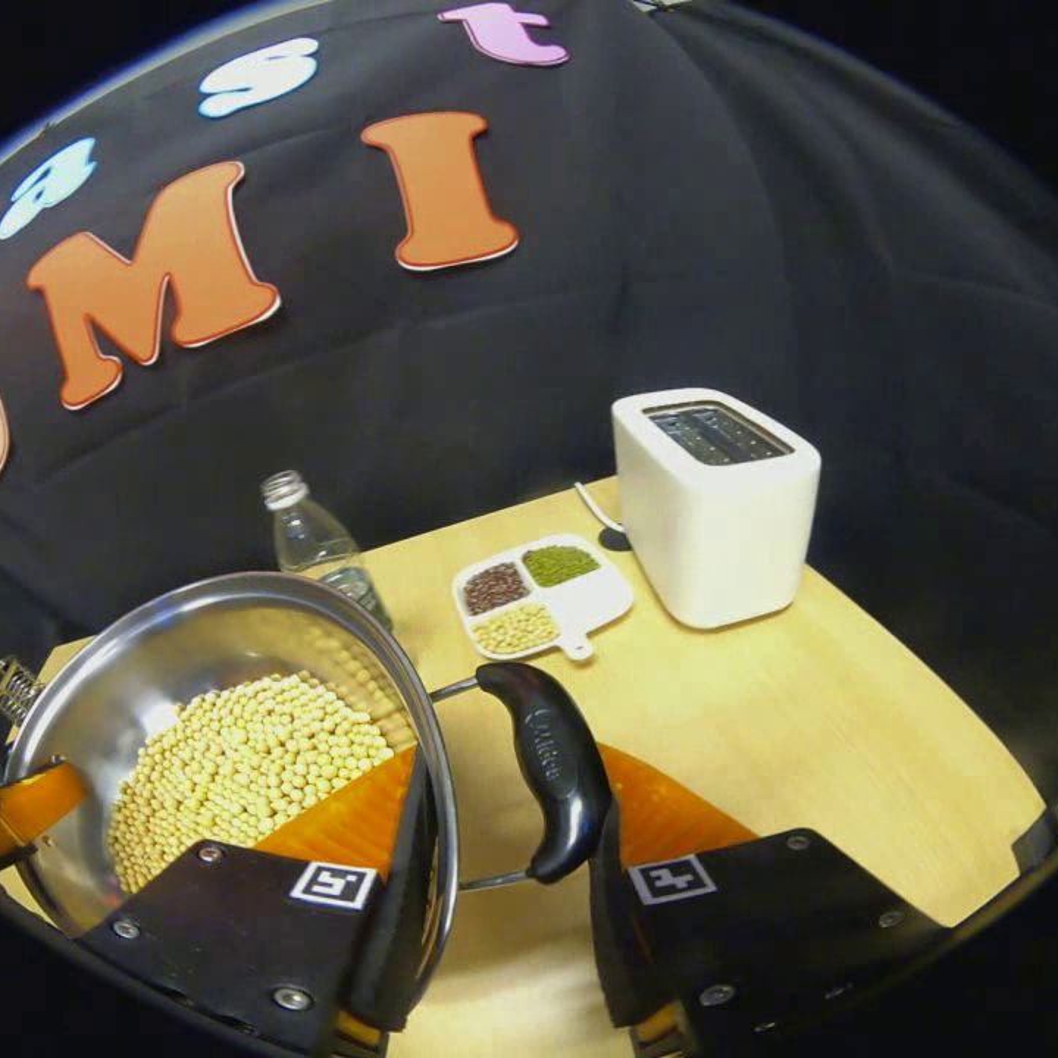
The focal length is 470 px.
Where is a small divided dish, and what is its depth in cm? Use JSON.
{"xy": [587, 600], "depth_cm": 42.3}
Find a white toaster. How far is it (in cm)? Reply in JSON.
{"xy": [717, 472], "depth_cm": 29.2}
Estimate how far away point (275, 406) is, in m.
0.549
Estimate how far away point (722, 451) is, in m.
0.318
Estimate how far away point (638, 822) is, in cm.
8.4
